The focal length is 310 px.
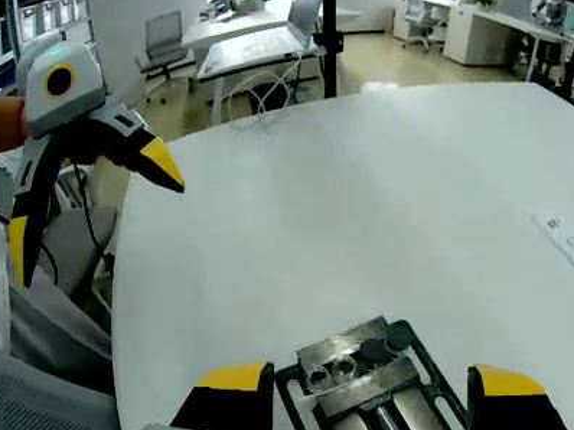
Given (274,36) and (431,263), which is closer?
(431,263)

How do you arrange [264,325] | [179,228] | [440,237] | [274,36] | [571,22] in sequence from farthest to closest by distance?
[571,22]
[274,36]
[179,228]
[440,237]
[264,325]

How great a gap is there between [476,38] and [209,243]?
12.650ft

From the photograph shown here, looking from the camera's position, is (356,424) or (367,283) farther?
(367,283)

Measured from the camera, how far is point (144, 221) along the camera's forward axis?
1.425ft

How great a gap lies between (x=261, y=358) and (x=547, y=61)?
440.5 cm

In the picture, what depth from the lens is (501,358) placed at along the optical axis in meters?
0.217

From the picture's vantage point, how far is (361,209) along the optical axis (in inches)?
15.28

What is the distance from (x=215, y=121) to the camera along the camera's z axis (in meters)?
1.829

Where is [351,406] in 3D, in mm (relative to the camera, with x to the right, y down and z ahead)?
(39, 138, 188)

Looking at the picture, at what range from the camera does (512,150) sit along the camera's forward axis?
0.445 m

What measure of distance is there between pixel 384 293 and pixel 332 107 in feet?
1.437

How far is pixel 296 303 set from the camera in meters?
0.306

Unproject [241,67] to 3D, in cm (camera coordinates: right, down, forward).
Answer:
(-11.0, -30.9, 59.4)

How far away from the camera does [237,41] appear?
77.7 cm

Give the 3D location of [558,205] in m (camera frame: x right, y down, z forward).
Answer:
(0.414, -0.018, 0.336)

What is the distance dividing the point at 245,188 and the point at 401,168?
0.776 ft

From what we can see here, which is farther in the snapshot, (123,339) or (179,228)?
(179,228)

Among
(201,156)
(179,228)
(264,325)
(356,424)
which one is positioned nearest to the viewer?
(356,424)

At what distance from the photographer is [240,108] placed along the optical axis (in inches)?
89.57

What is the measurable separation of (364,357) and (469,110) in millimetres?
613

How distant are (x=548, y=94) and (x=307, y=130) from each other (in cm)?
80.7

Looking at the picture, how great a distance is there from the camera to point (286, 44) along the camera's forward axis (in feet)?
2.137
